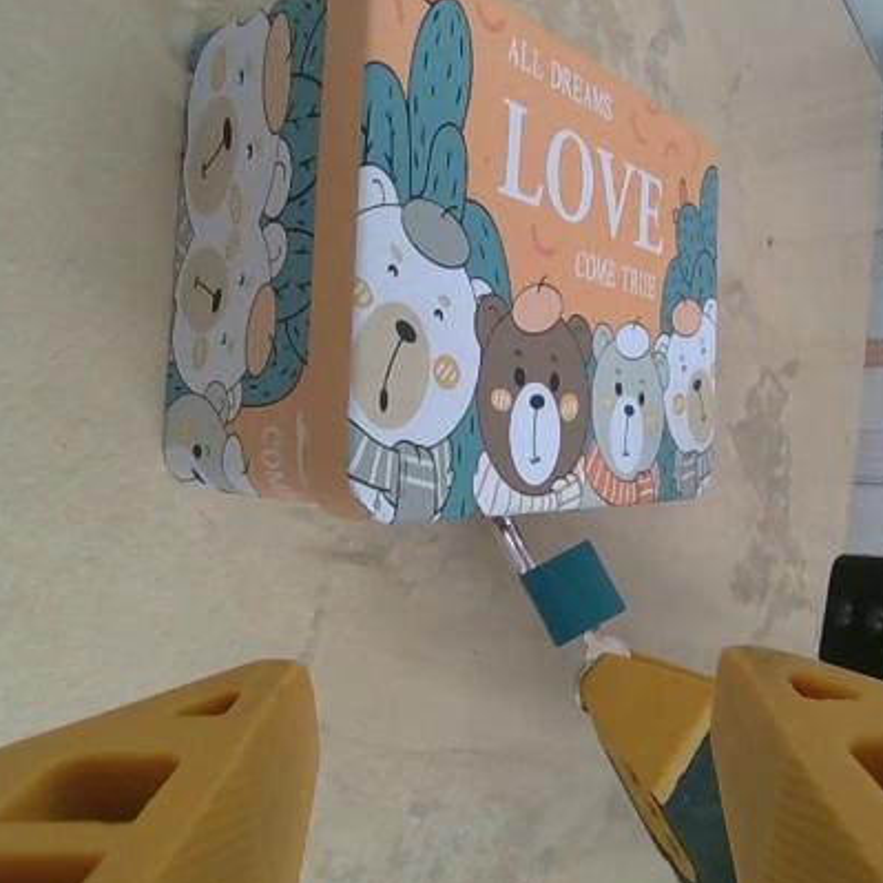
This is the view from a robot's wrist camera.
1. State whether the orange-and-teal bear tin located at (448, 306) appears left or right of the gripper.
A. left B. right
A. left
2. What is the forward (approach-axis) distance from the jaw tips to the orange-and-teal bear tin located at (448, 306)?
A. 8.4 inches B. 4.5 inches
B. 4.5 inches
